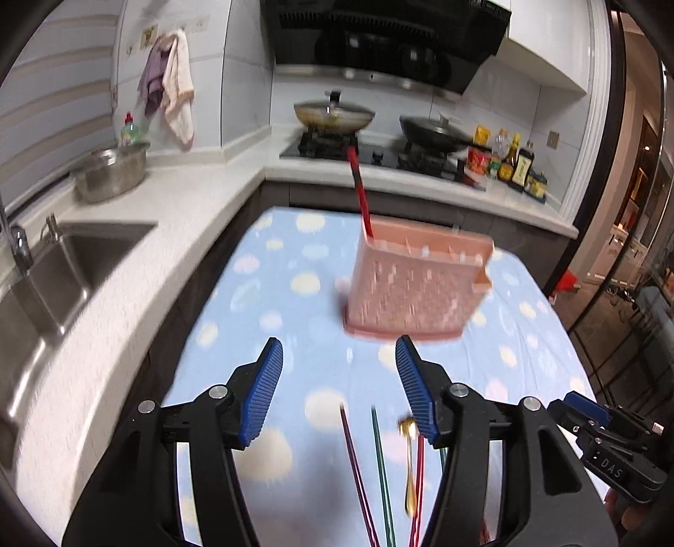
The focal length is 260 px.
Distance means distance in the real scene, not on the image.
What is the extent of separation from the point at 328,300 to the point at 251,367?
0.293 meters

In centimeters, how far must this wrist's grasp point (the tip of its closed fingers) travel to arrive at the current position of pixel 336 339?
20.9

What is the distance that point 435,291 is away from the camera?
29.0 cm

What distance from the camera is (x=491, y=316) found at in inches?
15.73

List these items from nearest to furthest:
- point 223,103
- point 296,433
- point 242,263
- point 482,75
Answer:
point 296,433 → point 242,263 → point 223,103 → point 482,75

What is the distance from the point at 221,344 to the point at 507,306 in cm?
49.7

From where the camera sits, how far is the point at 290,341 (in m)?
0.319

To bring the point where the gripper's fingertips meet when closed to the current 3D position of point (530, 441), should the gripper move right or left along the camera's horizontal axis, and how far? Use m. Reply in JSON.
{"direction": "right", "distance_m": 0.052}

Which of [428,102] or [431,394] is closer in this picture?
[431,394]

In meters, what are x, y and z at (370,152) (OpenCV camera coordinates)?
(0.131, -0.494, 0.972)

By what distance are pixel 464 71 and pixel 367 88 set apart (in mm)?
474

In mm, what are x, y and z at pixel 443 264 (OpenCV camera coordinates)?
(115, -9, 266)

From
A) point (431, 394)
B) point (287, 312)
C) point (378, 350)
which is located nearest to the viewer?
point (431, 394)

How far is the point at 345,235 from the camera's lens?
52.1 centimetres

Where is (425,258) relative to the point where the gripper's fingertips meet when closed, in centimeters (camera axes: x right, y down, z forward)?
(9.1, -5.0, 12.7)

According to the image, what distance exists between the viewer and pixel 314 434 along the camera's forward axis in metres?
0.230

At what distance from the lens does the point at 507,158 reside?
3.275 feet

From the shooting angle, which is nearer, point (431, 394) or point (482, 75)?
point (431, 394)

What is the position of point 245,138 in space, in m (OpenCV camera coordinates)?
(-0.333, -0.487, 0.807)

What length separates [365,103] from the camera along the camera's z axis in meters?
1.052

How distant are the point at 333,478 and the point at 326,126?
0.947 meters

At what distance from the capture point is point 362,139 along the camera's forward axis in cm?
114.9

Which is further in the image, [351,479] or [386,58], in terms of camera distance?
[386,58]

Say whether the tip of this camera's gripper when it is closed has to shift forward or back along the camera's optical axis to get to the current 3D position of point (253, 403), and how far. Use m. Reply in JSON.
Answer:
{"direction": "back", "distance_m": 0.055}

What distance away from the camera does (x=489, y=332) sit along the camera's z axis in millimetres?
370

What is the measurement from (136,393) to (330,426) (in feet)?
0.757

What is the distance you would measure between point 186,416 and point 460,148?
3.541 ft
